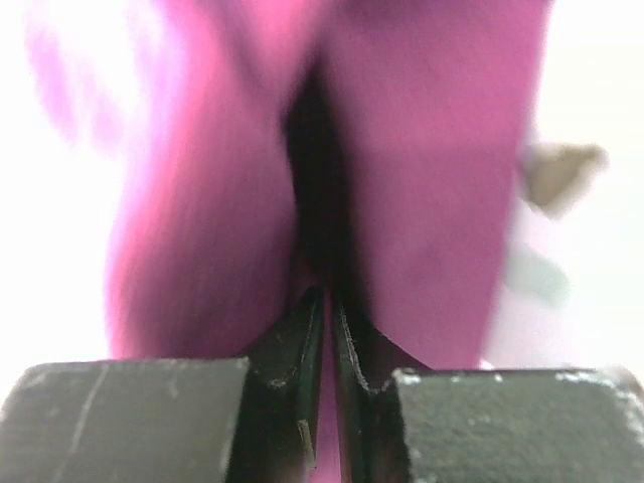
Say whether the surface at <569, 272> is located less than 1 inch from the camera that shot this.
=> no
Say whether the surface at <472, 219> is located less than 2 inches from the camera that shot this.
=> no
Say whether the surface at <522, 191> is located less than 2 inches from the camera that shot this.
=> no
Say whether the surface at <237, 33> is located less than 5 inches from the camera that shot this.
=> yes
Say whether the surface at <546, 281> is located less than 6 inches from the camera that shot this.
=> yes
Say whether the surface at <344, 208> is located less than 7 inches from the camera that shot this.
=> yes
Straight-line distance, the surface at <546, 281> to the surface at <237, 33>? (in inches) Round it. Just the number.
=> 4
